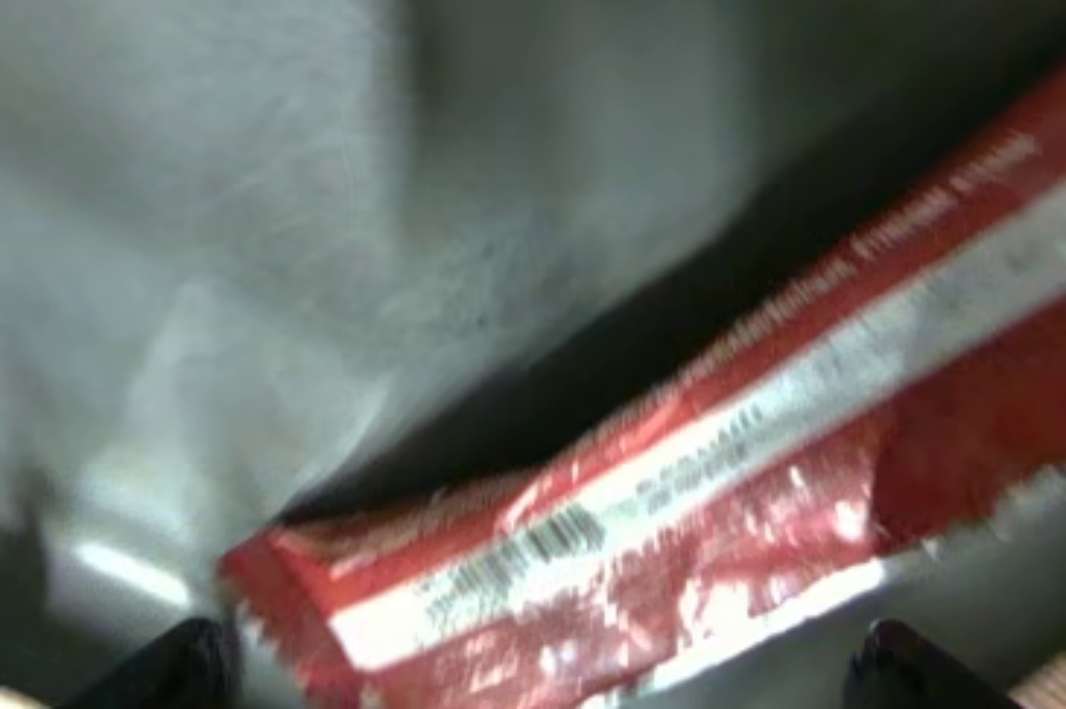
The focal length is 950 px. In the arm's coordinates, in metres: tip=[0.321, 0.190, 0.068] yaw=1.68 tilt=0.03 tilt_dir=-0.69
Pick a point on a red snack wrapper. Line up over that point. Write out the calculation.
Red snack wrapper: at (851, 424)
Spot straight below the gripper: (533, 512)
Error right in the image ≈ 0.036 m
Error up in the image ≈ 0.015 m
Image right, in the arm's axes = (cos(yaw), sin(yaw)) = (cos(1.68), sin(1.68)) = (-0.109, 0.994)
Image up, in the arm's axes = (-sin(yaw), cos(yaw)) = (-0.994, -0.109)
Move = error right * image right + error up * image up = 0.036 * (-0.109, 0.994) + 0.015 * (-0.994, -0.109) = (-0.019, 0.034) m
New position = tip + move = (0.321, 0.190) + (-0.019, 0.034) = (0.302, 0.224) m
Length of the move = sqrt((-0.019)^2 + 0.034^2) = 0.039 m
Already lined up (within 0.02 m)? 0.039 >= 0.02, so no
